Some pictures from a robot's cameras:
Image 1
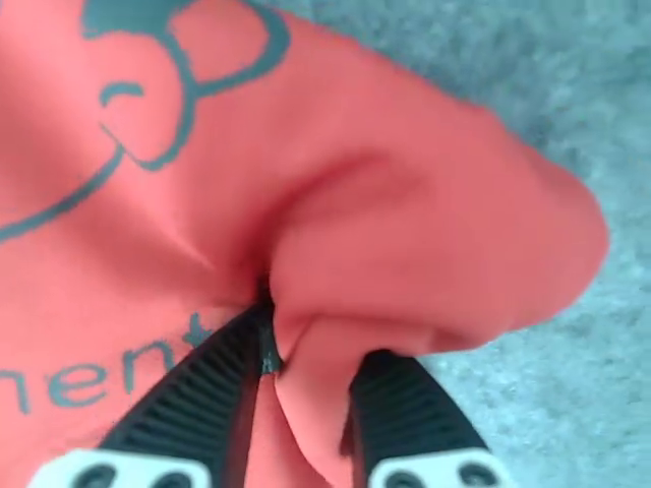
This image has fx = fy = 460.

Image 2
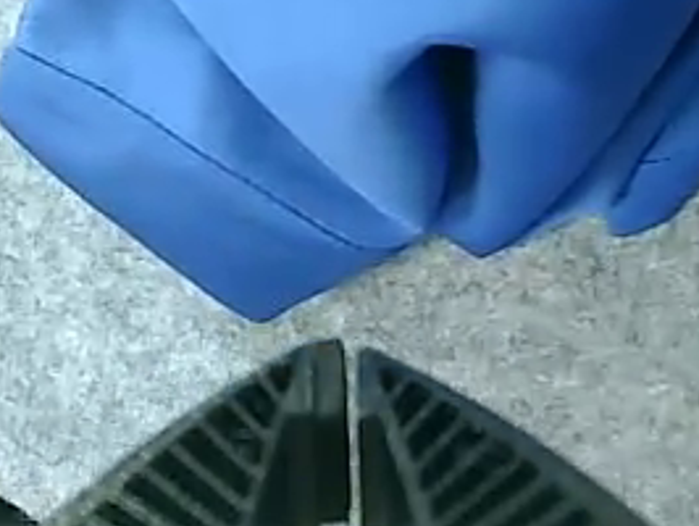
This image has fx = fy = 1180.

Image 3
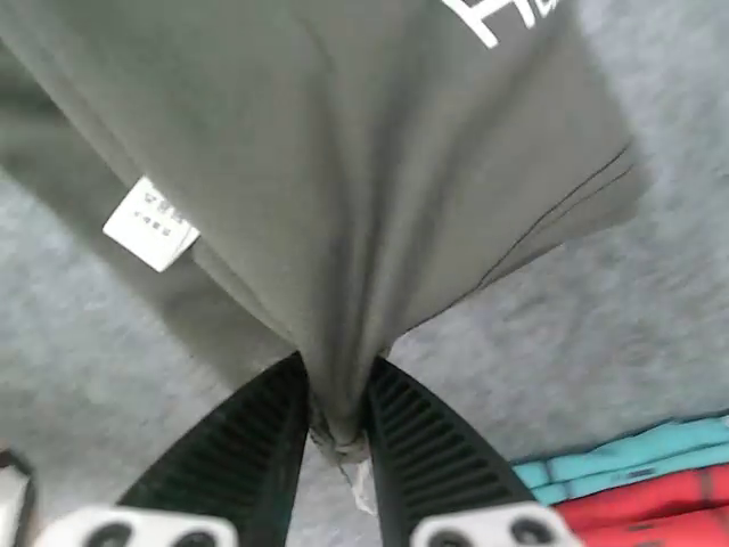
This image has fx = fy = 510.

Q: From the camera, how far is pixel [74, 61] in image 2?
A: Approx. 22.6 centimeters.
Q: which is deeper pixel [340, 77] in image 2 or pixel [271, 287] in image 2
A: Pixel [271, 287] in image 2.
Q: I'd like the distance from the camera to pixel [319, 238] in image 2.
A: Approx. 22.8 centimeters.
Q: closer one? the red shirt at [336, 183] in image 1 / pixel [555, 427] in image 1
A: The red shirt at [336, 183] in image 1.
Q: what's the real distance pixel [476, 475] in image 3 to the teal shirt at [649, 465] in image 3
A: Approx. 16.2 centimeters.
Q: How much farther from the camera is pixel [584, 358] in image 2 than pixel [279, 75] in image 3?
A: 9.6 centimeters.
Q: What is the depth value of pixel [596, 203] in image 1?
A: Approx. 10.6 centimeters.
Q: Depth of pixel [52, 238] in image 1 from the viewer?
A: Approx. 10.8 centimeters.
